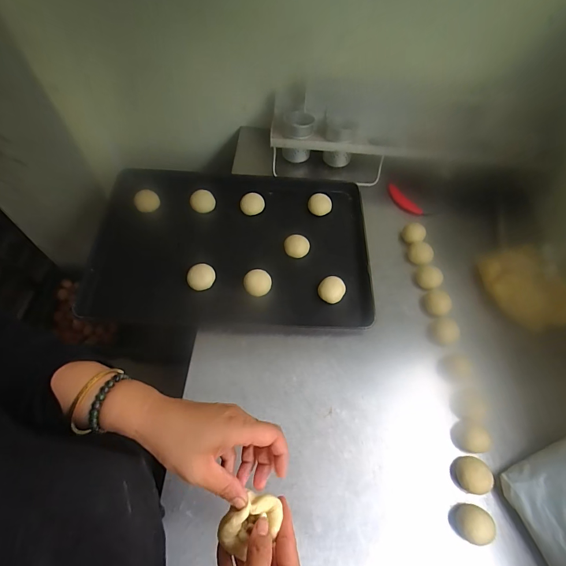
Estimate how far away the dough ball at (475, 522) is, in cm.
53.6
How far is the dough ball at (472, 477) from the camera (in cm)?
57.1
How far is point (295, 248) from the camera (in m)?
0.754
